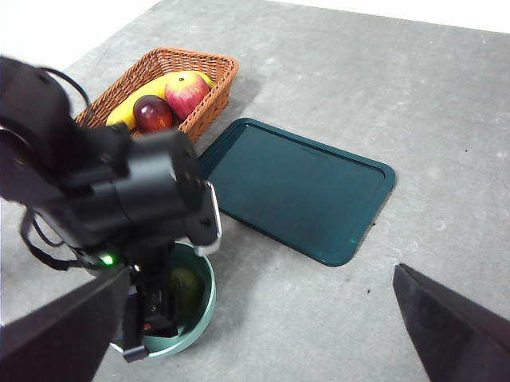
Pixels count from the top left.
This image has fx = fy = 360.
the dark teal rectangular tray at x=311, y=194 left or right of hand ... Right
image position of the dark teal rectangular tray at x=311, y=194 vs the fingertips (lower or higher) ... Higher
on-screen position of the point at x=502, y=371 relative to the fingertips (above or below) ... Below
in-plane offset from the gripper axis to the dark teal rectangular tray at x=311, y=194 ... 0.06 meters to the right, then 0.10 meters down
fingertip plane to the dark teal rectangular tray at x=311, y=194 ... 0.33 meters
